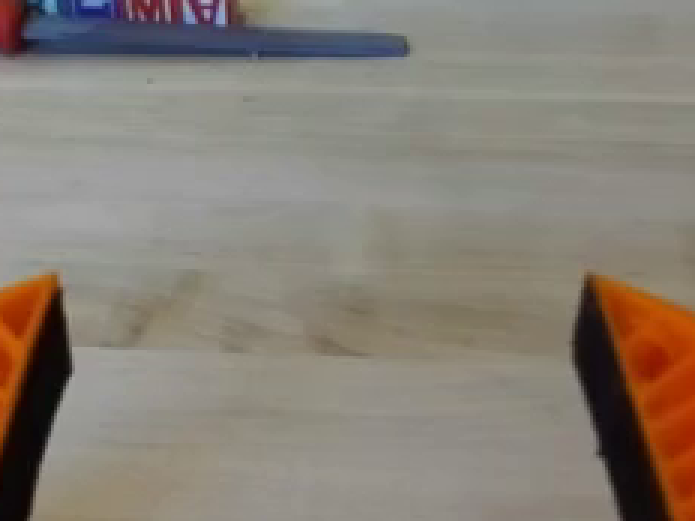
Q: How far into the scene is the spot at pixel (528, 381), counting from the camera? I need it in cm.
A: 39.4 cm
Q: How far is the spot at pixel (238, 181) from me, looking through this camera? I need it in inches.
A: 19.0 in
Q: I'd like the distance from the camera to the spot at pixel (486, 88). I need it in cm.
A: 54.7 cm
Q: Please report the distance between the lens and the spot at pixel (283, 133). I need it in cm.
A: 51.4 cm
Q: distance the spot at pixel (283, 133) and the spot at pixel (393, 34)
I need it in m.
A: 0.112 m
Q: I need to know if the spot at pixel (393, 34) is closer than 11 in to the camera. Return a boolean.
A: False
